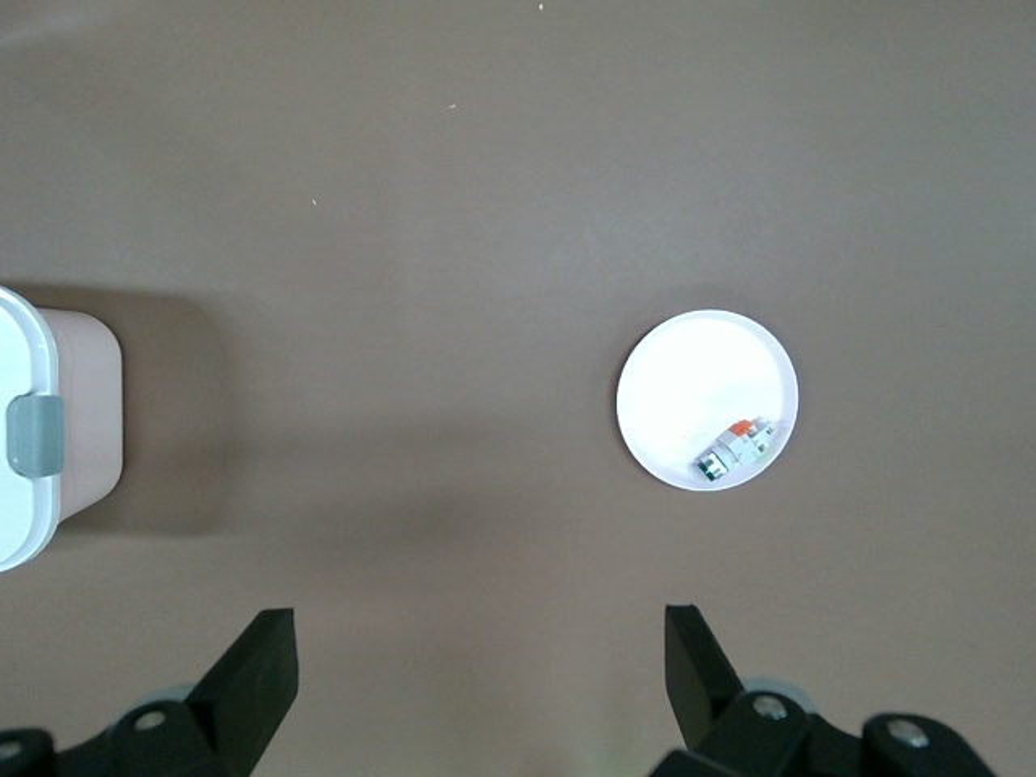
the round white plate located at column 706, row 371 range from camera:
64.1 centimetres.
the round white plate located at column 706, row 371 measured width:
18.3 centimetres.
